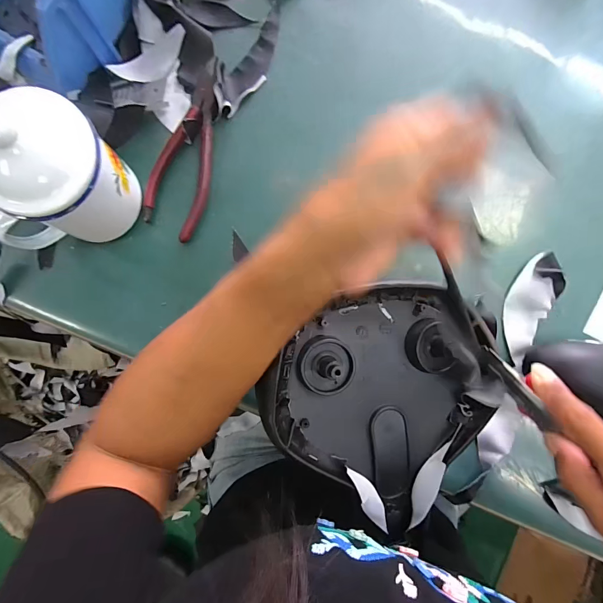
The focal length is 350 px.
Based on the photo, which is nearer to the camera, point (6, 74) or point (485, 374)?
point (485, 374)

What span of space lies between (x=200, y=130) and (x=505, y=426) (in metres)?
0.384

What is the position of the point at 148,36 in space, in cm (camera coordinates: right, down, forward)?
(-13.8, -23.4, 34.2)

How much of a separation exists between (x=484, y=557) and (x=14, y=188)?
1.426 meters

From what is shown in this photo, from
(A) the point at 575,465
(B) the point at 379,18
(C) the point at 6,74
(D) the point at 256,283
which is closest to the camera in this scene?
(D) the point at 256,283

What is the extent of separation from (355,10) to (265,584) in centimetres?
45.0

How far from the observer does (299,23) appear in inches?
13.81

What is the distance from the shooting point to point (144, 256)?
0.328m

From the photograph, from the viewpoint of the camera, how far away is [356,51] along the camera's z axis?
35.4cm

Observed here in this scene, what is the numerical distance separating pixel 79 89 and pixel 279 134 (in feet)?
0.577

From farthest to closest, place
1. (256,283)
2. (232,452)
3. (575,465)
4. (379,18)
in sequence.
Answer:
1. (232,452)
2. (379,18)
3. (575,465)
4. (256,283)

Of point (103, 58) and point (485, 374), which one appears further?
point (103, 58)

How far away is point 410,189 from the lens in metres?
0.164

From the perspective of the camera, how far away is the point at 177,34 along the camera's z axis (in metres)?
0.342

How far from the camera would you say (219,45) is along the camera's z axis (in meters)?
0.344

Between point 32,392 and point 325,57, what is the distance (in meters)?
0.808

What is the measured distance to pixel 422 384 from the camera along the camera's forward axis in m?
0.271

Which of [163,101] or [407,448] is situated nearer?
[407,448]

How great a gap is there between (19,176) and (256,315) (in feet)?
0.639

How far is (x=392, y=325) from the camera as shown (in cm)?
27.3

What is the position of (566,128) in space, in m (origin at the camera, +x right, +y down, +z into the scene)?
(0.249, -0.158, 0.348)

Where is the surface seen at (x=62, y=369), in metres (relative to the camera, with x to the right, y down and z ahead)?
(-0.481, 0.143, 0.692)

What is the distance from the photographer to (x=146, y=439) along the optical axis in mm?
223
